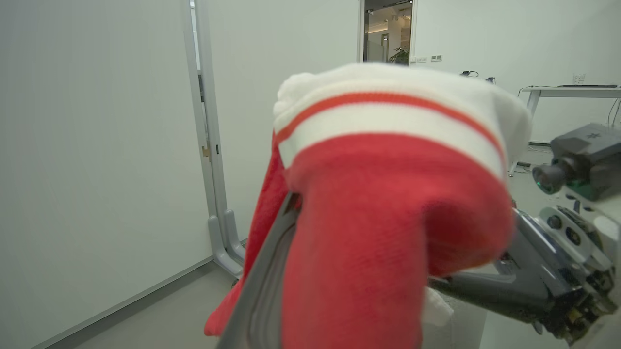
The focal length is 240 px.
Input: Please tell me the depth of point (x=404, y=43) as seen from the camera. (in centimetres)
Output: About 443.8 cm.
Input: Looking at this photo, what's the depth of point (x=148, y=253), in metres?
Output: Maybe 0.729 m.
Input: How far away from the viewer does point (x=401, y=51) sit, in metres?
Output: That's 4.518 m.
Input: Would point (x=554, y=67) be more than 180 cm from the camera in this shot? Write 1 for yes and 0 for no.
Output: 1
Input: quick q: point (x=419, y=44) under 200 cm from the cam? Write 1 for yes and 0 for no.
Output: 0
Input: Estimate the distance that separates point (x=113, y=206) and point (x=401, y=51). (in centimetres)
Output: Best guess: 508.8 cm.
